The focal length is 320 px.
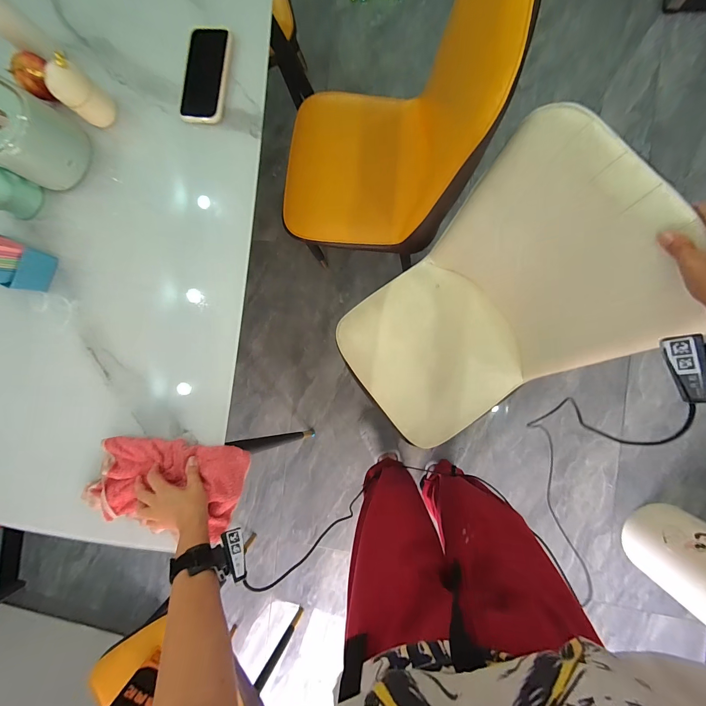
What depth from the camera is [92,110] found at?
57.5 centimetres

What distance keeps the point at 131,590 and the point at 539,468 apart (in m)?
1.76

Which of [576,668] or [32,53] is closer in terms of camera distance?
[576,668]

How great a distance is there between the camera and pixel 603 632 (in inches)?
43.63

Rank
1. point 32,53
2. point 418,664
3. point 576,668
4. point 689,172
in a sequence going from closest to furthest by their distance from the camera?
point 576,668, point 418,664, point 32,53, point 689,172

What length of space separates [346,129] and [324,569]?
1492mm

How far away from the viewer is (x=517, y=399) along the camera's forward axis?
116.6cm

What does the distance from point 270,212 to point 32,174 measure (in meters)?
0.84

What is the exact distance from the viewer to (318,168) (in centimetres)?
86.8

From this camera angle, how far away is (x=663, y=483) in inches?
43.45

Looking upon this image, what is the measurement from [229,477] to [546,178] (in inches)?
25.87

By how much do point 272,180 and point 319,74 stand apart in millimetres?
445

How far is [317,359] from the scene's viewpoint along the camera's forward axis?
4.218ft

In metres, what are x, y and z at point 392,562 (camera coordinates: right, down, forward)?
(0.067, 0.353, 0.549)

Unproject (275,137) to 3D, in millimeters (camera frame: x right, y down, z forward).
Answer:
(-318, -881, 1326)

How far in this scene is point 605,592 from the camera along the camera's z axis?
44.02 inches

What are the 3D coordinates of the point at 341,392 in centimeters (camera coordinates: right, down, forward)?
(-4.7, 15.7, 128.2)

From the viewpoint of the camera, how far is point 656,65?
1.09 m

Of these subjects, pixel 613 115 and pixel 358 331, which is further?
pixel 613 115

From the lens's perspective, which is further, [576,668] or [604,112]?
[604,112]

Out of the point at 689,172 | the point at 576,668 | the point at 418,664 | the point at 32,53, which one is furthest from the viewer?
the point at 689,172

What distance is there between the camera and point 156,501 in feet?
1.65

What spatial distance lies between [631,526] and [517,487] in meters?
0.37
